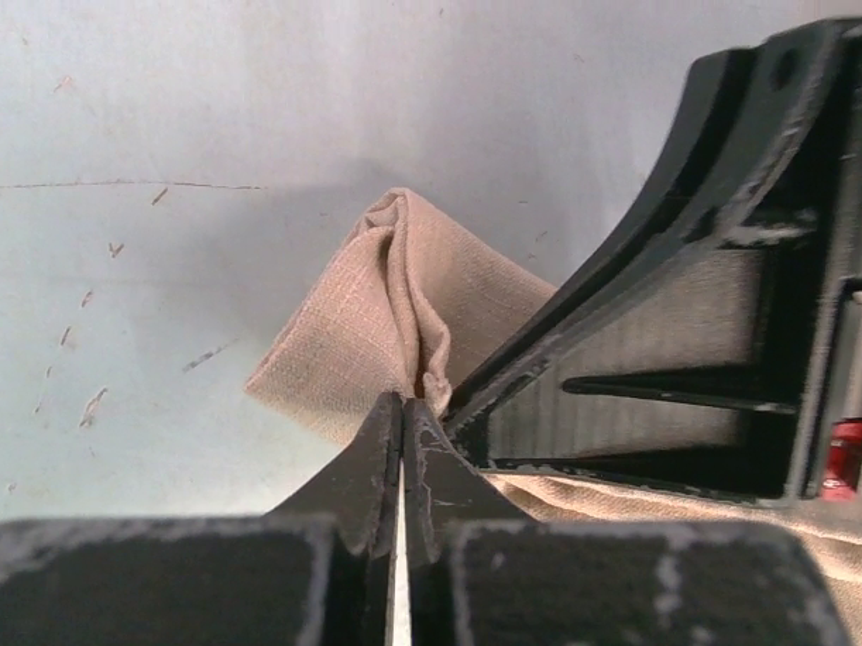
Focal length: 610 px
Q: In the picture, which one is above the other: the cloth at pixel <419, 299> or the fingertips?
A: the cloth at pixel <419, 299>
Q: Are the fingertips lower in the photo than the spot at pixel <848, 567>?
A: no
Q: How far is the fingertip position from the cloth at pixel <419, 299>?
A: 0.031 m
